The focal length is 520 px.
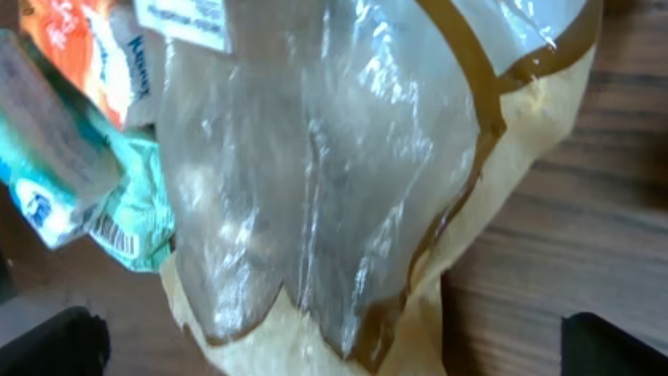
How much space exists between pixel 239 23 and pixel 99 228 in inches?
6.10

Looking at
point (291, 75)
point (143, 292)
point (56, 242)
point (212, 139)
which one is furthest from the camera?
point (143, 292)

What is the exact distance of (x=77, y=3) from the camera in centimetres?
16.6

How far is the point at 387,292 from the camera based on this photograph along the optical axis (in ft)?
0.366

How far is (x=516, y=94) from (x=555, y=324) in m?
0.073

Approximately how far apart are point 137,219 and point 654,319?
7.42 inches

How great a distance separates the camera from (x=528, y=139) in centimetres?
9.3

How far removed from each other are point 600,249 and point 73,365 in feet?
0.357

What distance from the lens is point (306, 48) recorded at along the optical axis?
10.2cm

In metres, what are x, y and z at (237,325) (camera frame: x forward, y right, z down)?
(0.150, -0.027, 0.039)

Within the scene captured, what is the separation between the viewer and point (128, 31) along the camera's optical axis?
0.157m

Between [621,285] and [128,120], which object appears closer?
[621,285]

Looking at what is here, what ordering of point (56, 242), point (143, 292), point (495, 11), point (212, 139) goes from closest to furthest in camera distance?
point (495, 11), point (212, 139), point (56, 242), point (143, 292)

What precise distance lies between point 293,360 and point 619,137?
94mm

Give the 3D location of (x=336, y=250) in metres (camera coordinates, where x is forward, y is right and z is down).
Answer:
(0.114, 0.001, 0.013)

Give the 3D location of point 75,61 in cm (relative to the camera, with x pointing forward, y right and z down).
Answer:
(18.7, -9.4, -4.6)

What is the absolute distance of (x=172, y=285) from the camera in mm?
195

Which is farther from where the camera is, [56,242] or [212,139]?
[56,242]

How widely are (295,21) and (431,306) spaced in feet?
0.285

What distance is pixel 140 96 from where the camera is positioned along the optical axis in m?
0.174

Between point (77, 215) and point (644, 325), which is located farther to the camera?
point (77, 215)

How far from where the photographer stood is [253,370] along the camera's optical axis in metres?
0.152

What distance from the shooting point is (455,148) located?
0.094 m
